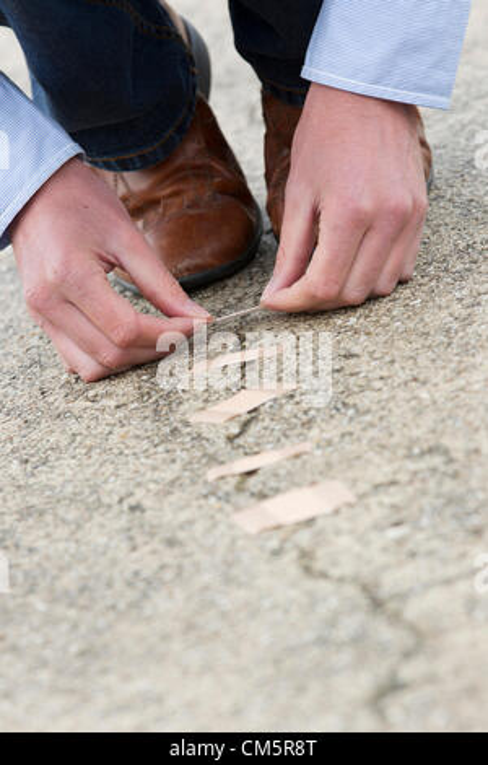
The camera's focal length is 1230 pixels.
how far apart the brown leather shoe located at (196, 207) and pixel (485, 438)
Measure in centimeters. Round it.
37
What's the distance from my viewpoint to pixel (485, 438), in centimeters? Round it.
67
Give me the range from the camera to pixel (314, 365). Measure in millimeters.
774
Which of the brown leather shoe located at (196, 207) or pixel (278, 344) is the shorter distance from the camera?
pixel (278, 344)
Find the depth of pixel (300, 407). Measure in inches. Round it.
29
